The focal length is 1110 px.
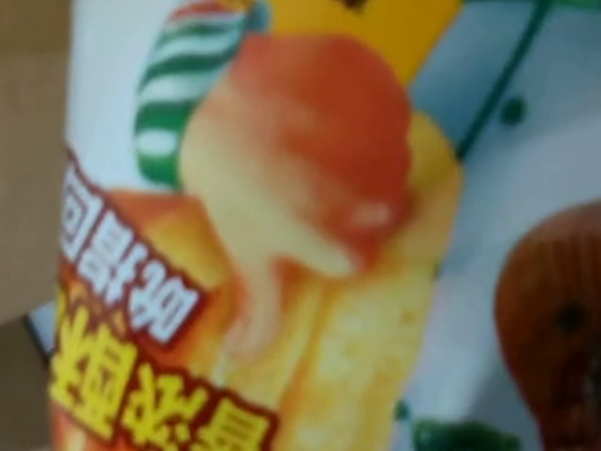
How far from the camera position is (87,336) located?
13.2 cm

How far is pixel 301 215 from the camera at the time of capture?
0.119 m

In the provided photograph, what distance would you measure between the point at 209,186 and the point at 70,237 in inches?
0.89

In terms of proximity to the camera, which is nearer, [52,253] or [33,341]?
[52,253]

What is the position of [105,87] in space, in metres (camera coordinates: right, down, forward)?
(-0.022, -0.016, 0.127)

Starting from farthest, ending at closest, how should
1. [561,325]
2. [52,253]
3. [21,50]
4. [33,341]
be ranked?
[33,341]
[52,253]
[21,50]
[561,325]

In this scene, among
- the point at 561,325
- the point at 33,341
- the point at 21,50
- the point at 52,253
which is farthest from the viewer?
the point at 33,341

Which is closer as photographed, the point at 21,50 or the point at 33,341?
the point at 21,50

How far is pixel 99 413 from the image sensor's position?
132 millimetres

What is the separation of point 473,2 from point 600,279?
30 mm

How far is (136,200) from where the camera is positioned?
12.6 cm

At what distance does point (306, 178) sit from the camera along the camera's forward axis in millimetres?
119

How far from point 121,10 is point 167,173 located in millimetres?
19

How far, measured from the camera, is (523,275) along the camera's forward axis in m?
0.113

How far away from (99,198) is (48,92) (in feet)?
0.366

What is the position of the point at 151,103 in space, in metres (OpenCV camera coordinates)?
(-0.016, -0.013, 0.124)

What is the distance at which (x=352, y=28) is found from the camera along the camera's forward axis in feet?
0.378

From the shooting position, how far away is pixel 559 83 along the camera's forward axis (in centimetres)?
11.1

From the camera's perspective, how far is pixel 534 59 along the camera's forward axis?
0.366 ft

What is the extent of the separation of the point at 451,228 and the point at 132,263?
3.7cm

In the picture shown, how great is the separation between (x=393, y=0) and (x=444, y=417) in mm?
43

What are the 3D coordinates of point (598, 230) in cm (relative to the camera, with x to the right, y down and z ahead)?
(2.9, 0.1, 11.0)

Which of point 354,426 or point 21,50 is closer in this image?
point 354,426
